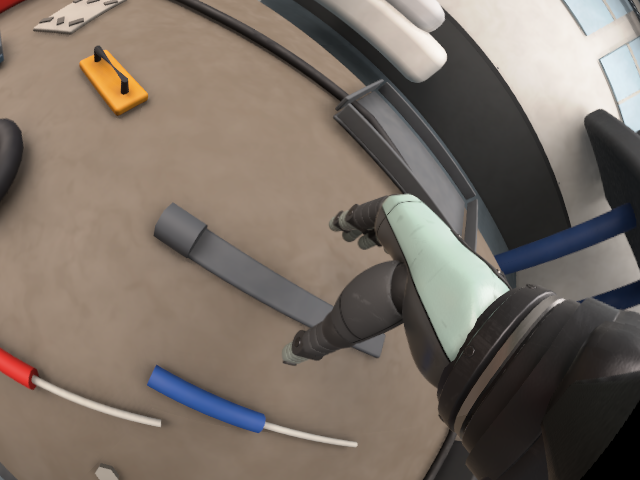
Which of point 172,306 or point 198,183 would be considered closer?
point 172,306

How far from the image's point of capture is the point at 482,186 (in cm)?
311.9

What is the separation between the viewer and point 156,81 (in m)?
0.24

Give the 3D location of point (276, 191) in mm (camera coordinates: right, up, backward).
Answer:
(-53, 59, -296)

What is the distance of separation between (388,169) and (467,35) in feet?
10.33

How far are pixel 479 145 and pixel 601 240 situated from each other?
2.04 metres

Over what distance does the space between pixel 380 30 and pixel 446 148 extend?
6.601 feet

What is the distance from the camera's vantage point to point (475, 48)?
1.91 metres

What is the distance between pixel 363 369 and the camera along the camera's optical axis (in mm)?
282

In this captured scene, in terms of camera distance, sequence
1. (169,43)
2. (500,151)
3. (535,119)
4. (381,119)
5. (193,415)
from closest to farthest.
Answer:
(193,415) < (169,43) < (381,119) < (535,119) < (500,151)

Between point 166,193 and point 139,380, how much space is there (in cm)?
18.4

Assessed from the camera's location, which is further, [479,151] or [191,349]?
[479,151]

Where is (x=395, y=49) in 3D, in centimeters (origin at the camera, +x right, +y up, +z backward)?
(63.5, 160.3, -159.3)

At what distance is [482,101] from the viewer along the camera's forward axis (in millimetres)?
2337

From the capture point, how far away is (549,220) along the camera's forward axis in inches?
107.17

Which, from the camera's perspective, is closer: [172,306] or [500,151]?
[172,306]

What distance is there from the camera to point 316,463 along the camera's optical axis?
0.673 ft

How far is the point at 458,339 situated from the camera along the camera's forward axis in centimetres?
6.2

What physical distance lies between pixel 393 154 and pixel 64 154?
47.2 cm

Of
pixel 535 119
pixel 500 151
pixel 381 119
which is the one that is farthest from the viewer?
pixel 500 151

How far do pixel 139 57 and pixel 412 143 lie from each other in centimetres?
58.8

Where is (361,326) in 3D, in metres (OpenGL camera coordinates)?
(0.018, -0.038, -0.104)

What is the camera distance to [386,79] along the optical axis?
2.73m
